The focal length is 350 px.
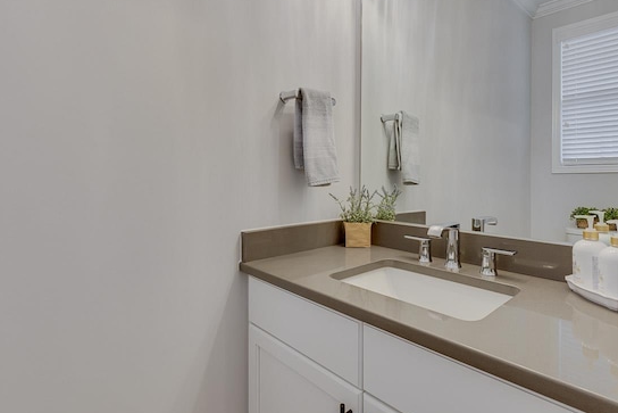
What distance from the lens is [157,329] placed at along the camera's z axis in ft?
3.46

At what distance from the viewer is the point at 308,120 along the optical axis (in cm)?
123

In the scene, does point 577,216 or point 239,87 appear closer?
point 577,216

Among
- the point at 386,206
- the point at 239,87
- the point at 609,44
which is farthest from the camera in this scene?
the point at 386,206

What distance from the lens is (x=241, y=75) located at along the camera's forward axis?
1.17 metres

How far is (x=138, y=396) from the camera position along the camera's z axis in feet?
3.37

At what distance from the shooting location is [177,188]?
3.48ft

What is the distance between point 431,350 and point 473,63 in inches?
39.8

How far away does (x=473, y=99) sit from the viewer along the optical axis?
120 cm

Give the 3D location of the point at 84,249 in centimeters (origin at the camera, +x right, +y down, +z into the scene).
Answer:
(-57, 11, 93)

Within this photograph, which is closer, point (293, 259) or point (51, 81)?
point (51, 81)

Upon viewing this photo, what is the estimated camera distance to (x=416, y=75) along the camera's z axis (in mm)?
1397

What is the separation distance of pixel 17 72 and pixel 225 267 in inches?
28.7

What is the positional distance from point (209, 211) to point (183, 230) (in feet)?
0.32

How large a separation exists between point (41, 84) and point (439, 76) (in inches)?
49.0

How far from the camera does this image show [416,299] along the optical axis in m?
1.13

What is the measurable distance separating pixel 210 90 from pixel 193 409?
0.99 m

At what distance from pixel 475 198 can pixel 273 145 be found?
733mm

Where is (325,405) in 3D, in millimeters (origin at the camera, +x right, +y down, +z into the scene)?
(43, 498, 893)

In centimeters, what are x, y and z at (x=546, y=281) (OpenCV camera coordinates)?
(66, 21, 95)

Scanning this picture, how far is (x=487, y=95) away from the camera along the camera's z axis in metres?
1.14

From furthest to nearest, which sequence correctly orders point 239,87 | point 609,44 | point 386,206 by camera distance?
point 386,206 > point 239,87 > point 609,44
